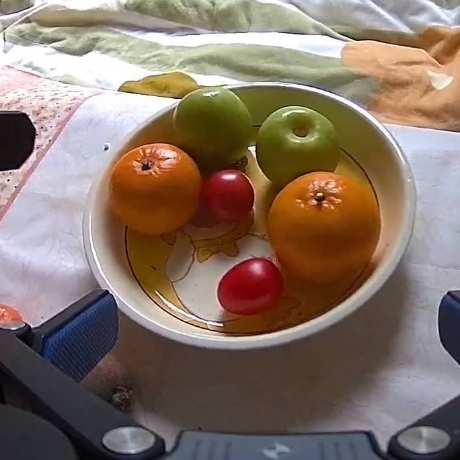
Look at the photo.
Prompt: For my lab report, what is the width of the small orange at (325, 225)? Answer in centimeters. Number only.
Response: 6.1

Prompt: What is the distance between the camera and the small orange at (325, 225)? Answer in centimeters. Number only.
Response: 25.4

